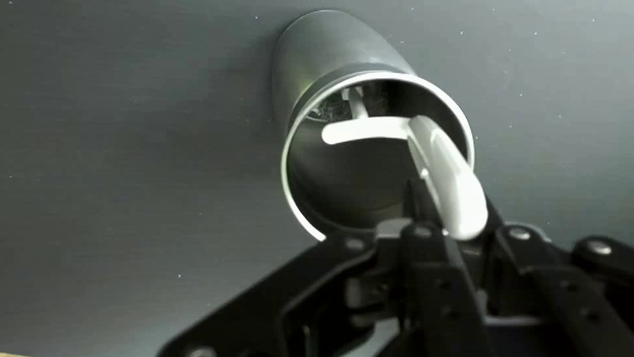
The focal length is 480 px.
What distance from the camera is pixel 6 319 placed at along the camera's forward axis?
0.50 metres

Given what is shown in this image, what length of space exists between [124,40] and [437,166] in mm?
325

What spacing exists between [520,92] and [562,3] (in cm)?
8.5

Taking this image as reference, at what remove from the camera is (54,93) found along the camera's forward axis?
411 millimetres

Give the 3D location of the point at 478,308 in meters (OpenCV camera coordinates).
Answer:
(0.031, 0.025, 0.090)

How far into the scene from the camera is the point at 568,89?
441 millimetres

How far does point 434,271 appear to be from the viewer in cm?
10.2

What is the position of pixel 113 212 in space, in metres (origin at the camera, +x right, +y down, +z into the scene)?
(-0.184, 0.031, 0.459)

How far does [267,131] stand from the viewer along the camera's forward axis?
437mm

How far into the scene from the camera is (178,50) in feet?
1.32

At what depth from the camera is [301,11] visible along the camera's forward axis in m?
0.40

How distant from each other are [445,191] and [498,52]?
1.057 feet

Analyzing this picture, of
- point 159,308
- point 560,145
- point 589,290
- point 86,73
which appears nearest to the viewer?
point 589,290

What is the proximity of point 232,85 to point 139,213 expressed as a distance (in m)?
0.15

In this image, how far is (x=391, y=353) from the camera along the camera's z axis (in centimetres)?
8.9

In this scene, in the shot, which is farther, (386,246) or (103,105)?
(103,105)

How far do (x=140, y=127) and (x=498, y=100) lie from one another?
1.061 ft

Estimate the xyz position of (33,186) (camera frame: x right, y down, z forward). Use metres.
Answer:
(-0.245, 0.006, 0.443)

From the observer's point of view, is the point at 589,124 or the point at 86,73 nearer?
the point at 86,73

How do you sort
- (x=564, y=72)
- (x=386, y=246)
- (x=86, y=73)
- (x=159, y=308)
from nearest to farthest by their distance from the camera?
(x=386, y=246)
(x=86, y=73)
(x=564, y=72)
(x=159, y=308)

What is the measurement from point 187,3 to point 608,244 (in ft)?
1.18

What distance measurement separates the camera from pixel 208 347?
8.8cm

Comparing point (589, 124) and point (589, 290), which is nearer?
point (589, 290)
